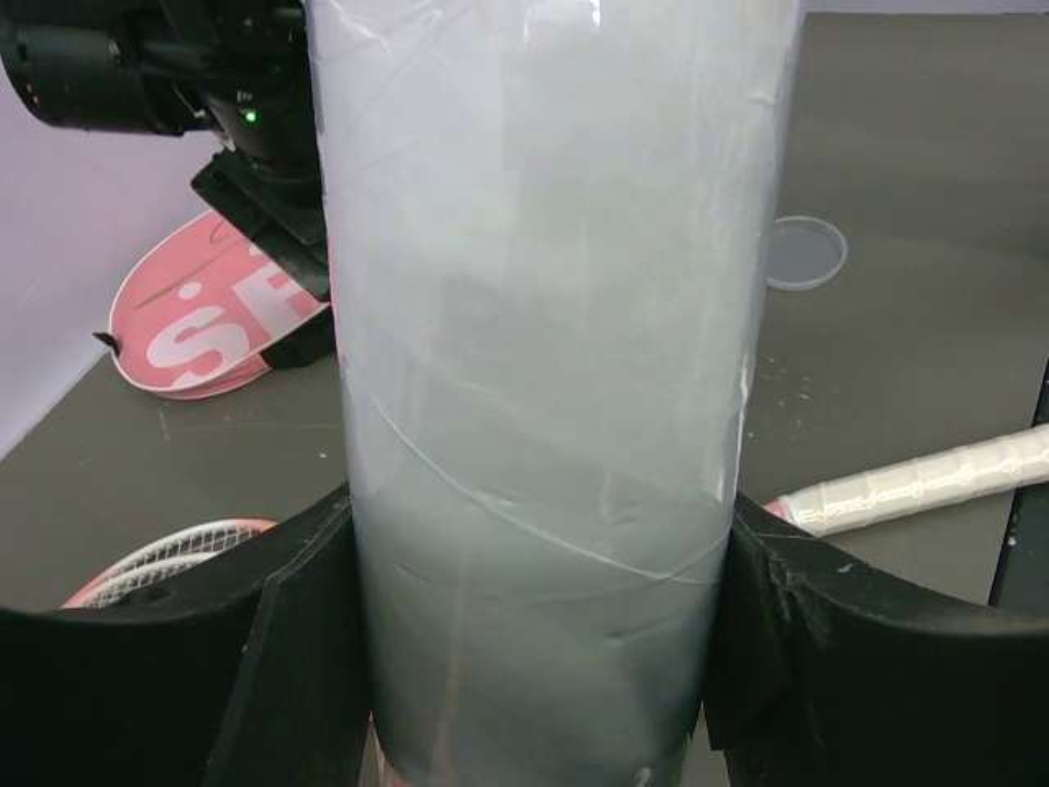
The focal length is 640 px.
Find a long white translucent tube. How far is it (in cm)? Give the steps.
Pixel: (1007, 463)
Edges: (907, 462), (920, 510)
Apparent span = sqrt((920 - 907)**2 + (510 - 462)**2) = 50 px
True span ~ 2.4 cm
Depth = focal length * true span / apparent span = 640 * 2.4 / 50 = 30.7 cm
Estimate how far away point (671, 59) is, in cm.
6.4
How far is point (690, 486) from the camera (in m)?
0.084
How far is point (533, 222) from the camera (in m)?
0.068
